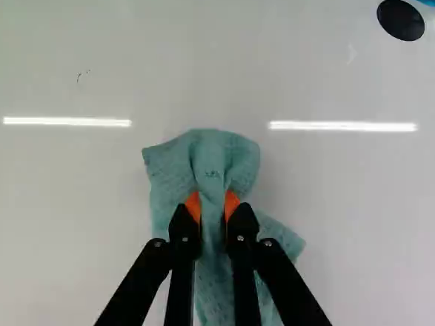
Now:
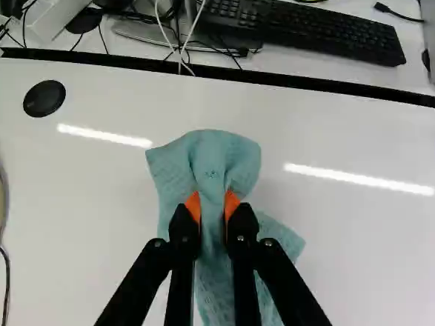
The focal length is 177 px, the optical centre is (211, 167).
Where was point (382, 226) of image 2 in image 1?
[314, 99]
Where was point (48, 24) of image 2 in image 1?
out of view
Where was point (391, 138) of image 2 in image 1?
[324, 11]
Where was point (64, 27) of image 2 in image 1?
out of view
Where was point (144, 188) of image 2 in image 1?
[56, 101]
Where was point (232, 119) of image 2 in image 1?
[146, 14]
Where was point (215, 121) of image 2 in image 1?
[127, 19]
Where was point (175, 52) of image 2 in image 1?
out of view
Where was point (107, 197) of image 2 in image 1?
[19, 117]
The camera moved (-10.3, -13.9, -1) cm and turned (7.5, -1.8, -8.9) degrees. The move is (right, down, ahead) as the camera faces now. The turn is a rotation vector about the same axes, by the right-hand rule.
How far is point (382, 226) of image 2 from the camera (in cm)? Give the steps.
In image 1: (314, 99)
Lens distortion: small
With the camera's turn undone = (314, 99) rotated by (-7.5, 1.8, 8.9) degrees = (325, 140)
Disparity in y = 140 - 226 = -86 px
Pixels from centre = 140 - 167 = -27 px
Depth = (focal length * move down - pixels from centre * move ahead) / disparity = (177 * (-13.9) - (-27) * (-1)) / (-86) = (-2460.3 - 27) / (-86) = -2487.3 / (-86) = 28.9 cm
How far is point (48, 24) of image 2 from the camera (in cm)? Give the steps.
In image 1: out of view, so can't triangulate
Depth by eye: about 36.9 cm
